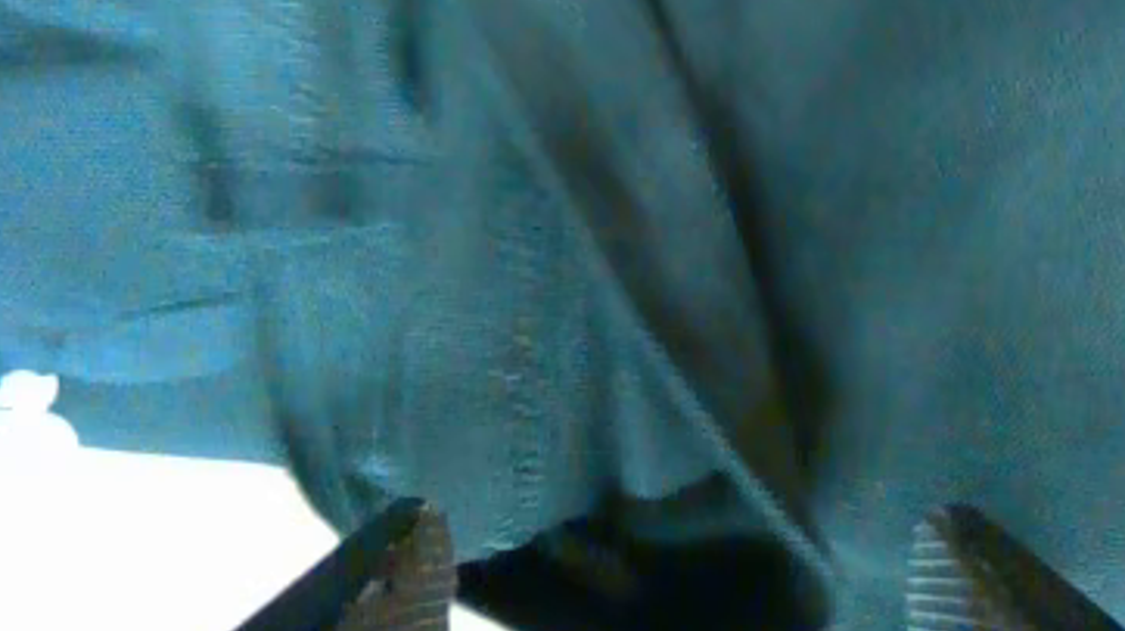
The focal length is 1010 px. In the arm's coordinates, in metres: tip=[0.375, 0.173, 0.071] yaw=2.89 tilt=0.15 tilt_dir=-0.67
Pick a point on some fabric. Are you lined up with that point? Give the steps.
Fabric: at (710, 94)
Going straight down, the gripper lands at: (728, 299)
Offset right in the image: about -0.004 m
Offset up in the image: about 0.028 m
Image right, in the arm's axes = (cos(yaw), sin(yaw)) = (cos(2.89), sin(2.89)) = (-0.969, 0.249)
Image up, in the arm's axes = (-sin(yaw), cos(yaw)) = (-0.249, -0.969)
Move = offset right * image right + offset up * image up = -0.004 * (-0.969, 0.249) + 0.028 * (-0.249, -0.969) = (-0.003, -0.028) m
Target = tip + move = (0.375, 0.173) + (-0.003, -0.028) = (0.372, 0.145) m
Distance to move = sqrt((-0.003)^2 + (-0.028)^2) = 0.028 m
Lined up (within 0.02 m)? 0.028 >= 0.02, so no
